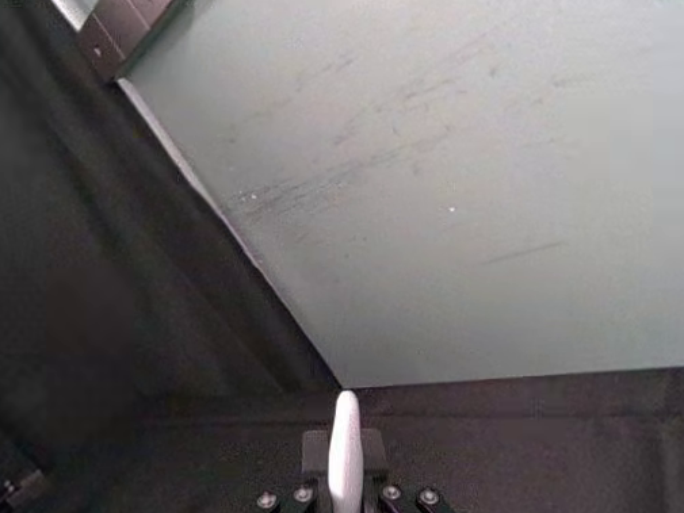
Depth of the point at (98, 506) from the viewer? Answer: The point at (98, 506) sits about 62.8 centimetres away.
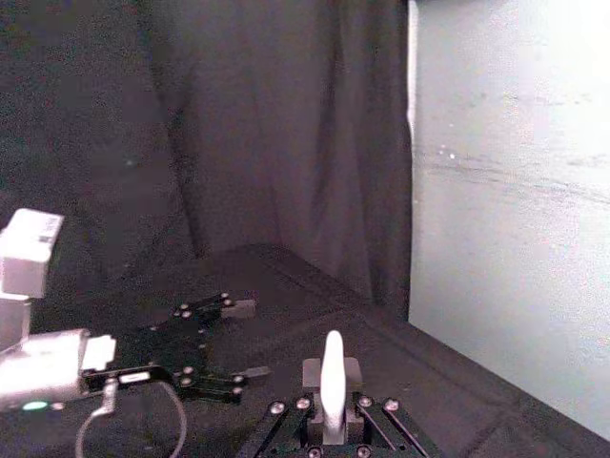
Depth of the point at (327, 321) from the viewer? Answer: The point at (327, 321) sits about 55.5 centimetres away.
